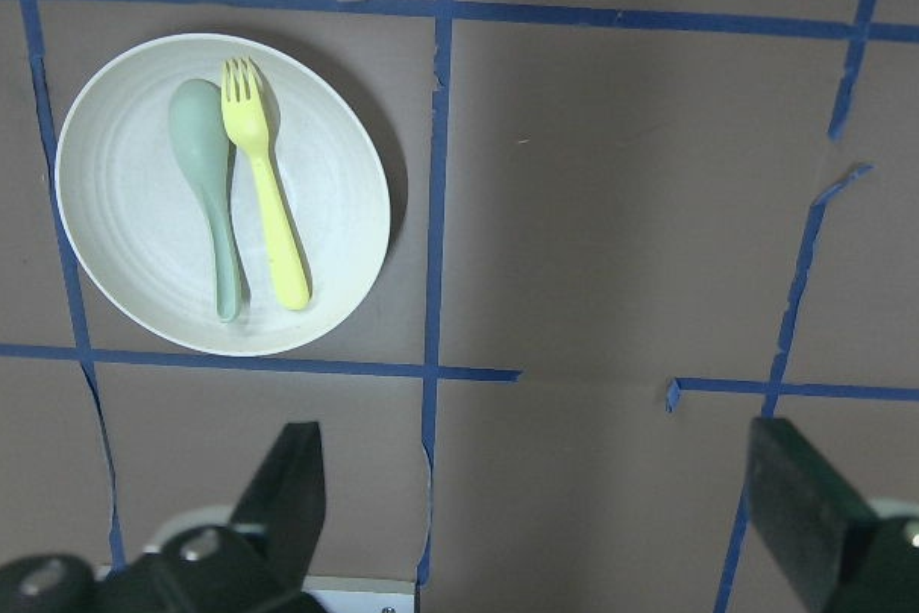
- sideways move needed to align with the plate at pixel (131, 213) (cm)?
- left by 23.7 centimetres
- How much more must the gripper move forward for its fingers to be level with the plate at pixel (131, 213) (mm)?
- 285 millimetres
